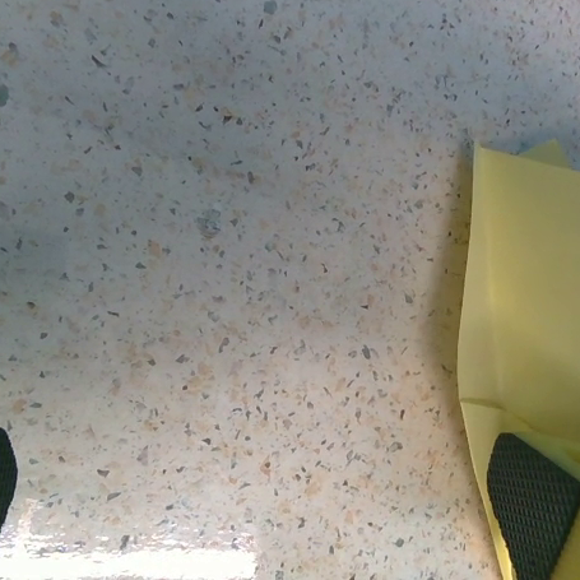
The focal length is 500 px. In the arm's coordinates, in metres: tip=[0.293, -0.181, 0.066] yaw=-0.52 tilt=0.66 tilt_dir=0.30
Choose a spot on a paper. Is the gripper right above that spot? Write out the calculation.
Paper: pixel (556, 311)
Spot straight below the gripper: (161, 391)
Offset right in the image ≈ 0.149 m
Offset up in the image ≈ 0.019 m
Image right, in the arm's axes = (cos(yaw), sin(yaw)) = (cos(-0.52), sin(-0.52)) = (0.868, -0.497)
Image up, in the arm's axes = (-sin(yaw), cos(yaw)) = (0.497, 0.868)
Move = offset right · image right + offset up · image up = 0.149 · (0.868, -0.497) + 0.019 · (0.497, 0.868) = (0.139, -0.058) m
Goal = tip + move = (0.293, -0.181) + (0.139, -0.058) = (0.432, -0.239) m
Distance to move = √(0.139² + (-0.058)²) = 0.151 m
Lined up (within 0.02 m)? 0.151 ≥ 0.02, so no
